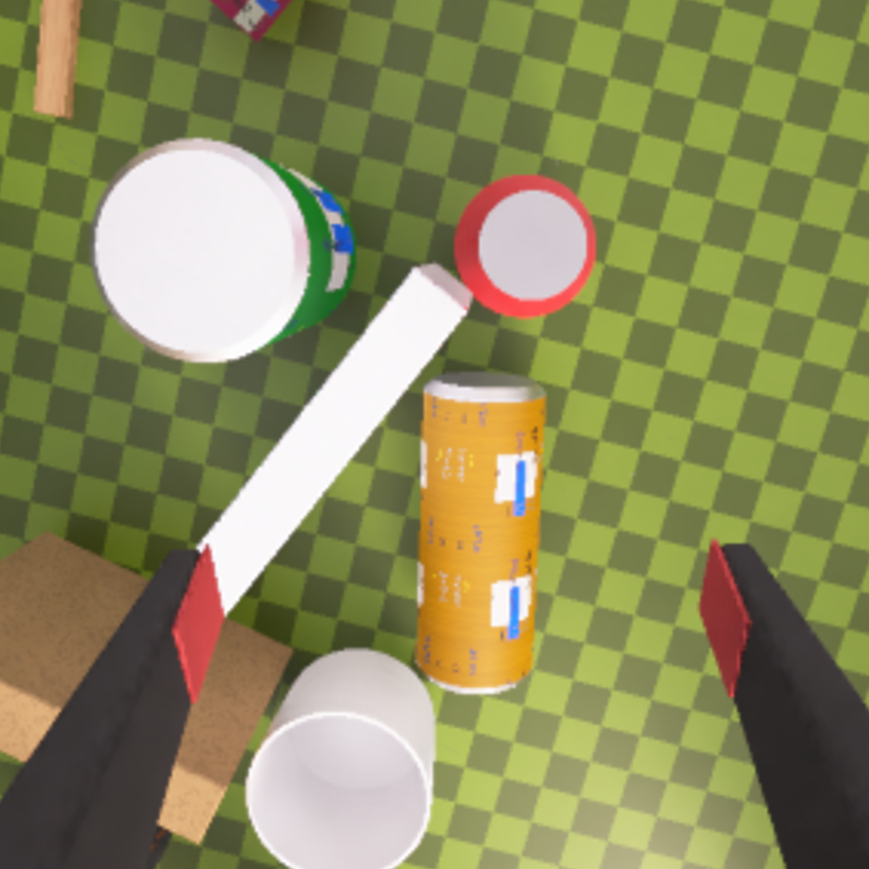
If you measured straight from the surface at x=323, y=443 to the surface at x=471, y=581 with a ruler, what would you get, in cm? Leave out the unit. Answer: 10.6
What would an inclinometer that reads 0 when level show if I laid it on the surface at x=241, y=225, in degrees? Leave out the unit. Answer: 0
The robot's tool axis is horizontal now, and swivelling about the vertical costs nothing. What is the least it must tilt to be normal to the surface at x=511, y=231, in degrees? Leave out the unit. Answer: 90
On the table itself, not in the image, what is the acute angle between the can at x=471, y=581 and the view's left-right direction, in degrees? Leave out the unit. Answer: 88
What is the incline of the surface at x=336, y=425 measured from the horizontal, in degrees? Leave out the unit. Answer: 0
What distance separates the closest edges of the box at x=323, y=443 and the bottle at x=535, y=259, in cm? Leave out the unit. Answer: 0.4
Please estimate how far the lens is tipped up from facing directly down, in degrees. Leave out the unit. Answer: 13
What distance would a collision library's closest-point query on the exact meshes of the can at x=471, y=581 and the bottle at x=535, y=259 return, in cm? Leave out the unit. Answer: 3.4
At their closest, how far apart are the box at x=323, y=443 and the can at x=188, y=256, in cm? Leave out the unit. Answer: 2.3
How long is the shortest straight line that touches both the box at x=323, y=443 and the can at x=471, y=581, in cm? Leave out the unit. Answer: 0.8
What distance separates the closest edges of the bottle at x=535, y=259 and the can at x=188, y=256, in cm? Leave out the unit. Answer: 4.8
